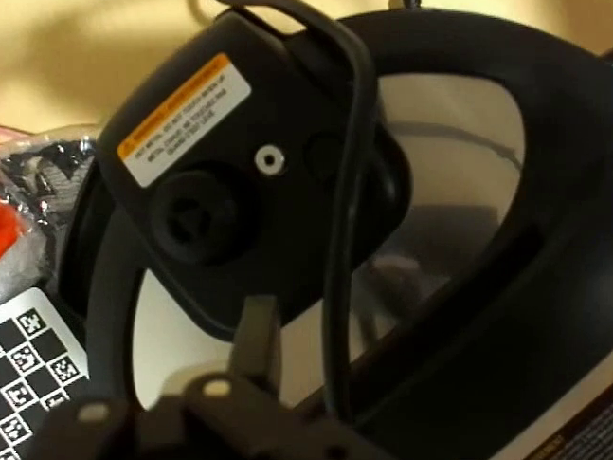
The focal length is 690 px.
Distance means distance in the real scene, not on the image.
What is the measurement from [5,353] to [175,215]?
1.115 feet

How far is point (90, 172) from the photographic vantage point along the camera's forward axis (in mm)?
294

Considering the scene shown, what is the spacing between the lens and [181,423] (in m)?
0.112

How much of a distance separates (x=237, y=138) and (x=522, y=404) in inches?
4.86

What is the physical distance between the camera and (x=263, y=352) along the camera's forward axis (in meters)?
0.129

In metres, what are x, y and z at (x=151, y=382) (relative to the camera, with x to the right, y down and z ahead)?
(-0.059, 0.058, 0.265)

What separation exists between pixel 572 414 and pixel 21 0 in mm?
477

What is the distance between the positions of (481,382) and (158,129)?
5.37 inches

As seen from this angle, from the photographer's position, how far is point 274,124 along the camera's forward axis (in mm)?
232

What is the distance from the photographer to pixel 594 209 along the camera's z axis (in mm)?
212

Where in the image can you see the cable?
(358, 125)

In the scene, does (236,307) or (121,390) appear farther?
(121,390)

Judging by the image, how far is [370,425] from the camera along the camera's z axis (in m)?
0.197

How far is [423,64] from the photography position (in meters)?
0.240

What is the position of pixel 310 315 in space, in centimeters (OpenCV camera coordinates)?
(0.1, 3.0, 24.1)

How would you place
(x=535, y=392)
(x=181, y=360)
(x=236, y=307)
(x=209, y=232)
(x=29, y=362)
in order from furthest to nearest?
(x=29, y=362) → (x=181, y=360) → (x=236, y=307) → (x=209, y=232) → (x=535, y=392)

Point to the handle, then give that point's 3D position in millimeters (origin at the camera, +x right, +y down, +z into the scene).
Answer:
(575, 281), at (79, 15, 200)

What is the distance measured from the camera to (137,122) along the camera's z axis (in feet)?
0.812
